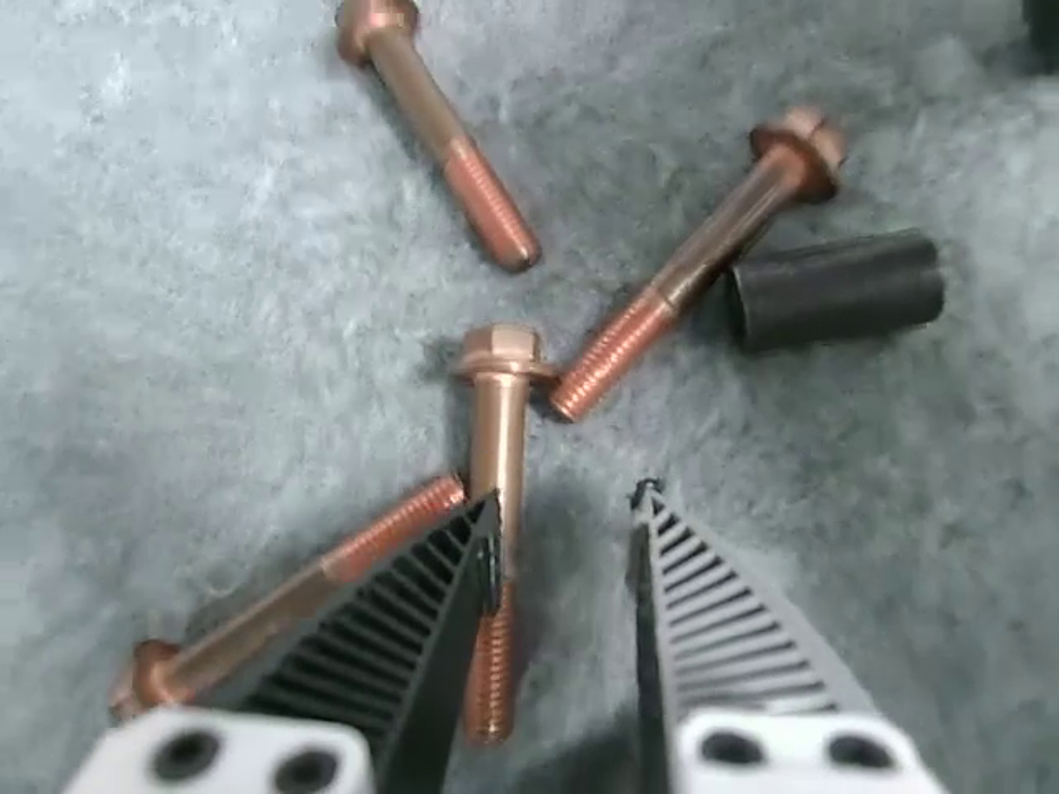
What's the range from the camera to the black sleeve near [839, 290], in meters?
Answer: 0.133 meters.
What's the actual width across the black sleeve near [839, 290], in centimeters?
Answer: 1.8 centimeters.
